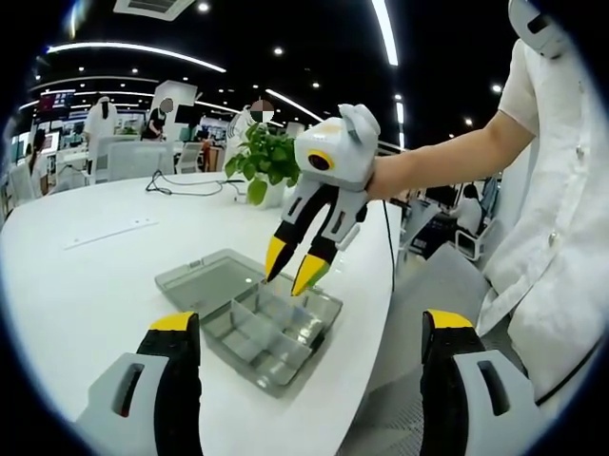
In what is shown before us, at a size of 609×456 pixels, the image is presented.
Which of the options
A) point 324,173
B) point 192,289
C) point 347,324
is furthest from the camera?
point 347,324

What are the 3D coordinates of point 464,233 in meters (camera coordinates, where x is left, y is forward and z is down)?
(-1.890, 1.897, 0.075)

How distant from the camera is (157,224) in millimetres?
411

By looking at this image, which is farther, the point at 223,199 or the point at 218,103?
the point at 218,103

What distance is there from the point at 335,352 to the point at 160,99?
562.6 cm

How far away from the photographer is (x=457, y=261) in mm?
278

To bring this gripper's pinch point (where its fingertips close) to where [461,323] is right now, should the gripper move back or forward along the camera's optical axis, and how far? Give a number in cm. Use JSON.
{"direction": "back", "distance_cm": 4.7}

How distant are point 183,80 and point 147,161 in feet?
15.595

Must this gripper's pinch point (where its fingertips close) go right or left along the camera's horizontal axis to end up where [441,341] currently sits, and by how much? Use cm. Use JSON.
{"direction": "right", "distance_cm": 5.4}

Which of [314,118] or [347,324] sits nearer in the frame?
[347,324]

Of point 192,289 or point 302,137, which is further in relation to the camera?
point 192,289

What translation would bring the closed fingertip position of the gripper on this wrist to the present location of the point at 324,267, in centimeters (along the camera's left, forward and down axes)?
(-1.1, 7.9, -1.9)

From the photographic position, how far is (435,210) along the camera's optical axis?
1.251m

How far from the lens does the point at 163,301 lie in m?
0.223

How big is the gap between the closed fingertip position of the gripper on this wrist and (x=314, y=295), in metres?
0.174

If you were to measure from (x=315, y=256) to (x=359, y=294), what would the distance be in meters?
0.224

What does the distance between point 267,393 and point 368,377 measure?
128mm

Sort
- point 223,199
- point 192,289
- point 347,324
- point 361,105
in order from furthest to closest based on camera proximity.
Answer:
1. point 223,199
2. point 347,324
3. point 192,289
4. point 361,105

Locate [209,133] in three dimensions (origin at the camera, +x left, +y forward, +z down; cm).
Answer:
(268.0, 452.7, -253.4)

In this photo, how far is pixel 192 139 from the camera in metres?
2.994

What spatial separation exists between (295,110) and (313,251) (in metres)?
5.715

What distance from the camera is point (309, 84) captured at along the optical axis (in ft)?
12.257

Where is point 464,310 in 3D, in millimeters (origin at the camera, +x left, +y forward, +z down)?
(-212, 194, 113)

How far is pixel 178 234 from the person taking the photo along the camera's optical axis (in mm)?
406

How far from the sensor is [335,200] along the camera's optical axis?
0.221 meters

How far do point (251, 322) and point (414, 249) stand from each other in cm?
299.9

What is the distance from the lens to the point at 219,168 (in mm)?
4070
